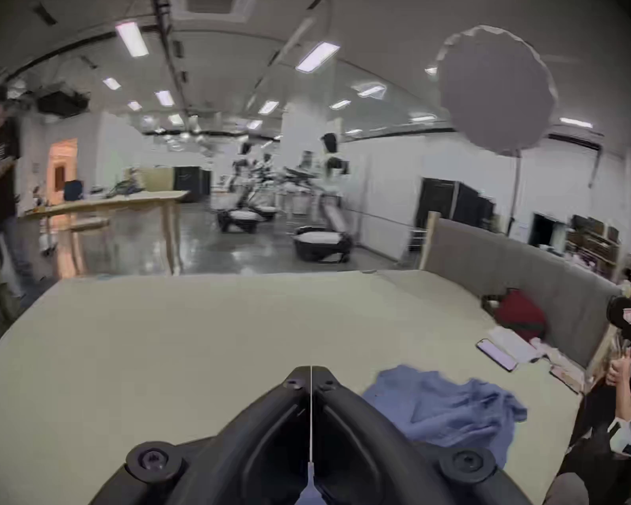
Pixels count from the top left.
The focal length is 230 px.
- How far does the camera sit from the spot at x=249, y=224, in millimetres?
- 3566 mm.
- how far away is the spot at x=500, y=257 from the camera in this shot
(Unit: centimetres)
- 86.8 cm.
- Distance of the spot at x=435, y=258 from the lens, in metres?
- 1.293 m.
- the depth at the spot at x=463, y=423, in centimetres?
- 28.9 cm.
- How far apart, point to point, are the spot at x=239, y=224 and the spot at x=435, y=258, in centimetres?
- 300.7 cm.
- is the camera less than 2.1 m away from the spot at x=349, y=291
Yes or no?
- Yes.
